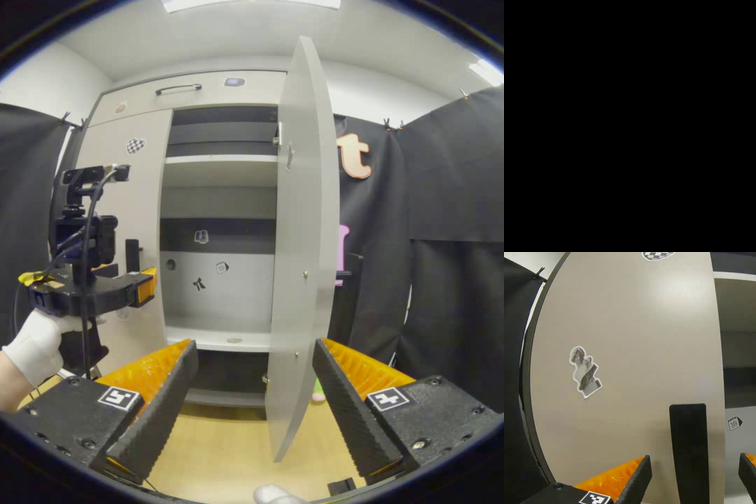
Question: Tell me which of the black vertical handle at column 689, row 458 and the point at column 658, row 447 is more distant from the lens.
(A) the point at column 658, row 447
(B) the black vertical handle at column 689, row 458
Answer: A

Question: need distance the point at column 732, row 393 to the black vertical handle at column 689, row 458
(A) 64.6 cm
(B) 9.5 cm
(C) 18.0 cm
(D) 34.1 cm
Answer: D

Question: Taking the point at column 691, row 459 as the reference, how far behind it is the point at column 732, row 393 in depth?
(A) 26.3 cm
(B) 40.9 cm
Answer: A

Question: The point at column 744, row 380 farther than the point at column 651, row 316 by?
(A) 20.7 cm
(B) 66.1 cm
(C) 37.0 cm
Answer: A

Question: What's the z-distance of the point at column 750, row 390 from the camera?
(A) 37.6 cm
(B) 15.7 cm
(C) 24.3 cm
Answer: A

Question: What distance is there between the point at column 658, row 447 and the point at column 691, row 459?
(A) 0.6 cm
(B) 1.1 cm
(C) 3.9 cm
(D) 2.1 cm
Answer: C

